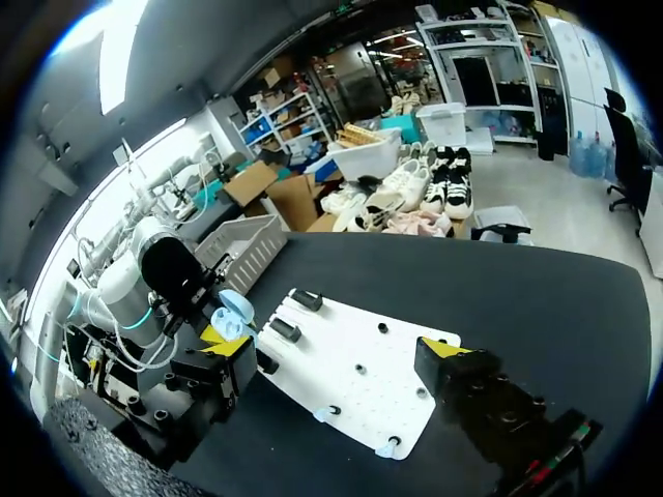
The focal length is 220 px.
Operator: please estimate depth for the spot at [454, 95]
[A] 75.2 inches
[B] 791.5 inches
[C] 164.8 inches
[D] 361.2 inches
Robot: [A] 75.2 inches
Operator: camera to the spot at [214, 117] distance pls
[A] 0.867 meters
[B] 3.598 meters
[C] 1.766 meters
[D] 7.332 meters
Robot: [B] 3.598 meters
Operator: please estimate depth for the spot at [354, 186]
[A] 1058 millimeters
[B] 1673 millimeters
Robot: [A] 1058 millimeters
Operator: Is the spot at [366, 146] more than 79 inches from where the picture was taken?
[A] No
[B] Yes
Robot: [A] No
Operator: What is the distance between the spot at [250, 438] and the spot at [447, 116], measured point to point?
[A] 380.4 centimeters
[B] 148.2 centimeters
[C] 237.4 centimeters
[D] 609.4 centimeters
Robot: [B] 148.2 centimeters
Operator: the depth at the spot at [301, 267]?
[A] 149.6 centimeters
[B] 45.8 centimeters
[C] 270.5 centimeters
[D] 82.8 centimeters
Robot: [B] 45.8 centimeters
